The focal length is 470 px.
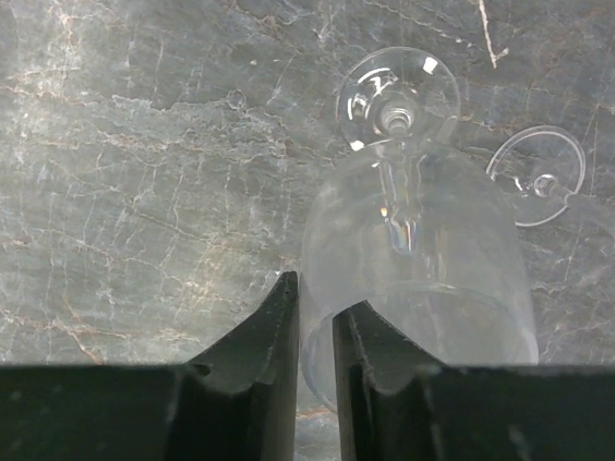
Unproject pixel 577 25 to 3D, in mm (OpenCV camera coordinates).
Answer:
(155, -118, 263)

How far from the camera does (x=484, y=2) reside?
25.3cm

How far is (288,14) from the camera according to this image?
0.25m

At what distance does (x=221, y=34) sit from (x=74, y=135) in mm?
97

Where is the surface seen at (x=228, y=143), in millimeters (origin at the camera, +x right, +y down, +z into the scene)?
(-45, -49, 269)

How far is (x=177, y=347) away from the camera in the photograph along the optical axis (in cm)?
31.9

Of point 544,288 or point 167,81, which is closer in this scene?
point 167,81

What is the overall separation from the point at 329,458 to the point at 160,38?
32.5cm

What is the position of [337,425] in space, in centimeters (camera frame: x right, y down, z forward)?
(2.3, 15.0, 36.3)

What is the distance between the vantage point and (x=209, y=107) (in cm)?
26.0

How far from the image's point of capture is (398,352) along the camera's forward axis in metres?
0.08

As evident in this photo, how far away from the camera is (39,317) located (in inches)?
11.78

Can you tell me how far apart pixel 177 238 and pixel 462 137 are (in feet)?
0.60

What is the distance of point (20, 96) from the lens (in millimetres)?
248

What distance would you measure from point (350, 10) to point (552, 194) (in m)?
0.18

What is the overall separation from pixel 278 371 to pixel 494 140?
25.2 cm

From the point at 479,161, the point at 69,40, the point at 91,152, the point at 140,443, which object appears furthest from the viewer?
the point at 479,161

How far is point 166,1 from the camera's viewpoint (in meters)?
0.24

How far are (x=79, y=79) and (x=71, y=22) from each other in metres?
0.03

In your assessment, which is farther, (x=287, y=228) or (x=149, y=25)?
(x=287, y=228)

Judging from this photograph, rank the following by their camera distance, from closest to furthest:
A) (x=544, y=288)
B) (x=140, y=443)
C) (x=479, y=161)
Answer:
(x=140, y=443), (x=479, y=161), (x=544, y=288)

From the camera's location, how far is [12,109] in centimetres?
25.0

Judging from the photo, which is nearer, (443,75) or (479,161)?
(443,75)
